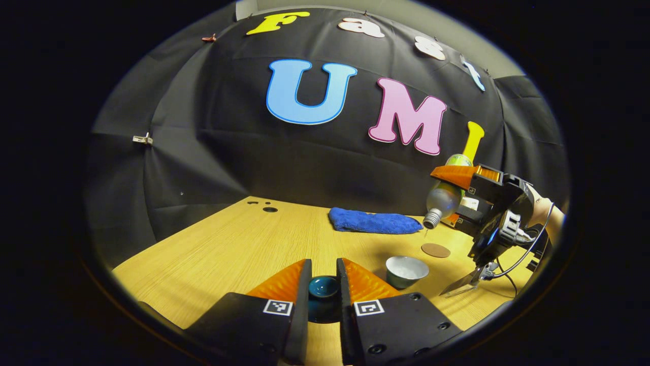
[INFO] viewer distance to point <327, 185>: 64.1 cm
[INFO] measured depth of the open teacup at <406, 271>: 21.6 cm
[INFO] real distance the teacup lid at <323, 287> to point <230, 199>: 65.3 cm
